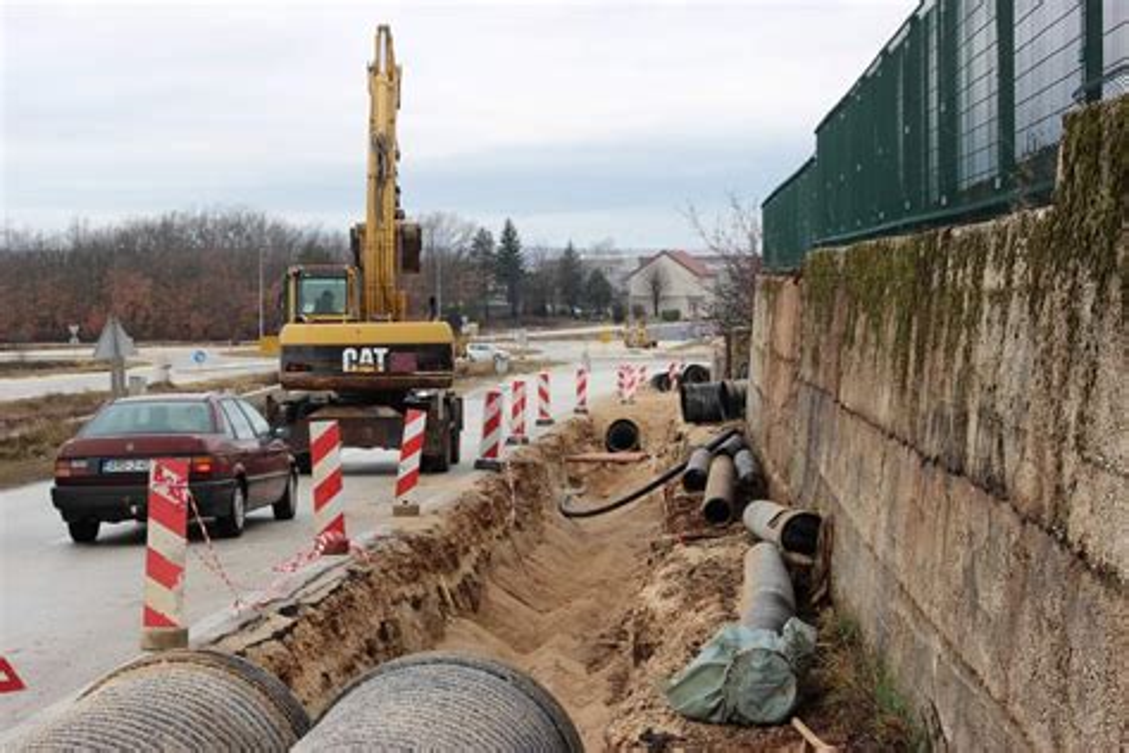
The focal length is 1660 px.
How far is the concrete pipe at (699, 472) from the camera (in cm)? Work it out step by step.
Edge pixels: (703, 446), (689, 491)
Actual span ≈ 42.4 cm
Span in the image = √((703 − 689)² + (491 − 446)²) = 47 px
Distance = focal length × actual span / span in the image = 1660 × 42.4 / 47 = 1497.5 cm
